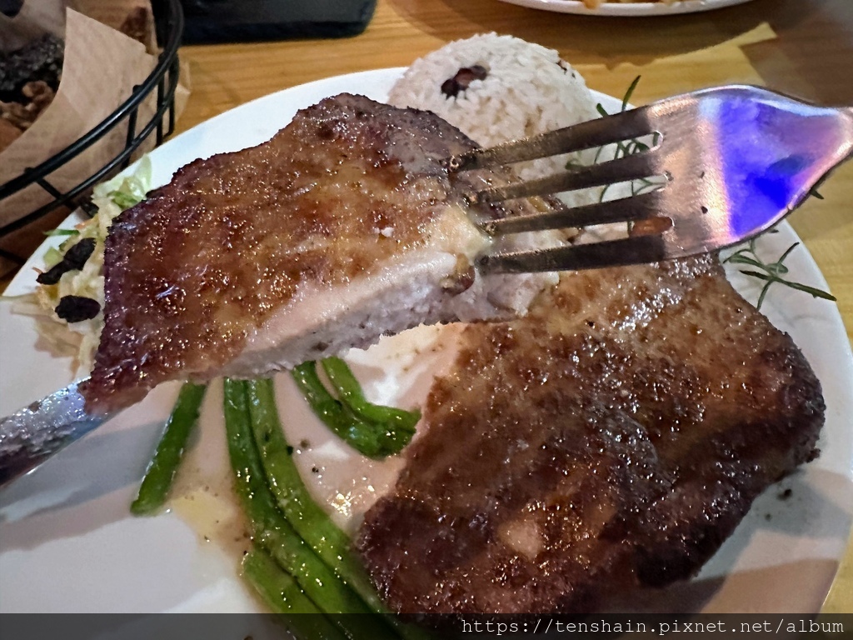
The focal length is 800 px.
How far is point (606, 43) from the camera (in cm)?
29.3
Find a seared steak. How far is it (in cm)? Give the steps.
Location: (295, 252)
Edge pixels: (104, 317), (506, 177)
Apparent size = sqrt((506 - 104)^2 + (317 - 177)^2) = 426 px
Physical size: about 8.6 cm
Distance from the camera = focal length * physical size / apparent size = 800 * 8.6 / 426 = 16.2 cm
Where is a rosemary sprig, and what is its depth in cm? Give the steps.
Location: (628, 145)
Edge pixels: (632, 194), (634, 78)
Apparent size = sqrt((634 - 632)^2 + (194 - 78)^2) = 116 px
Physical size: about 3.3 cm
Distance from the camera = focal length * physical size / apparent size = 800 * 3.3 / 116 = 22.8 cm
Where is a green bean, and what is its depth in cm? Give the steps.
Location: (273, 518)
Edge pixels: (223, 383), (331, 612)
Apparent size = sqrt((331 - 223)^2 + (612 - 383)^2) = 253 px
Physical size: about 5.9 cm
Distance from the camera = focal length * physical size / apparent size = 800 * 5.9 / 253 = 18.7 cm
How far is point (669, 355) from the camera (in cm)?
18.6
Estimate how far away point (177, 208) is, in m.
0.169
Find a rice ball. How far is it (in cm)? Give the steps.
Location: (502, 97)
Edge pixels: (412, 64), (593, 151)
Apparent size = sqrt((593 - 412)^2 + (151 - 64)^2) = 201 px
Physical size: about 6.3 cm
Distance from the camera = focal length * physical size / apparent size = 800 * 6.3 / 201 = 25.1 cm
